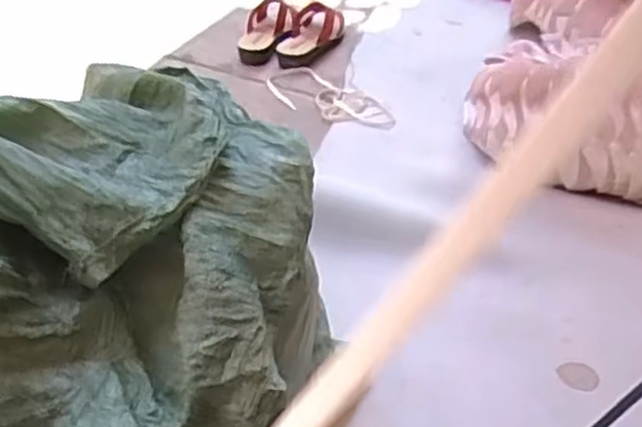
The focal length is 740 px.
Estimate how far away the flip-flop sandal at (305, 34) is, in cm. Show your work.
Opposite edges: (276, 56), (340, 11)
True size ~ 15.8 cm
Size in the image = sqrt((340 - 276)**2 + (56 - 11)**2) = 78 px
Depth = focal length * true size / size in the image = 740 * 15.8 / 78 = 149.9 cm
